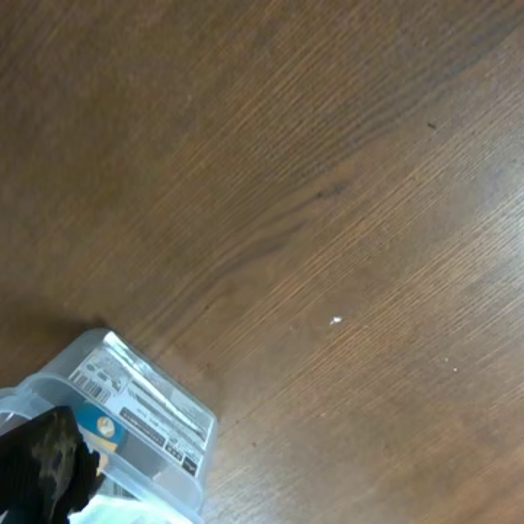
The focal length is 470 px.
**Question:** Work out how far left or right the container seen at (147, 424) is from the claw.
**Answer:** Left by 3.6 in

